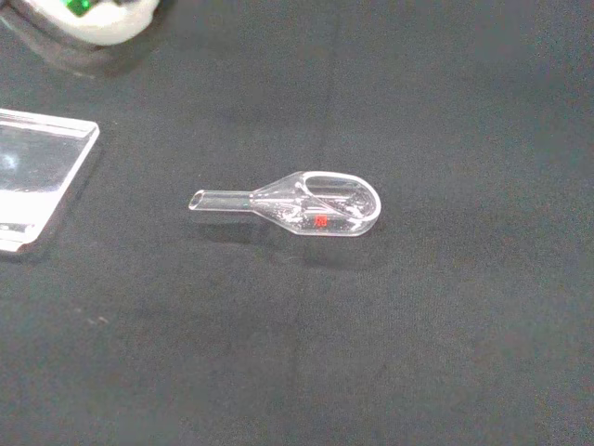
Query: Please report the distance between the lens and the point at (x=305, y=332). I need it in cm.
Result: 28.5 cm
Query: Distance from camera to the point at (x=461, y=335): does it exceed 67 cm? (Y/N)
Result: N
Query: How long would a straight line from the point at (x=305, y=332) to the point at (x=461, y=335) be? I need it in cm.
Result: 7.8 cm
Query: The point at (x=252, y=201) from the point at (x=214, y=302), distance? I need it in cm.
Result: 6.5 cm
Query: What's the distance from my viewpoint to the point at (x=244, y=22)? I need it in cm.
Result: 45.8 cm
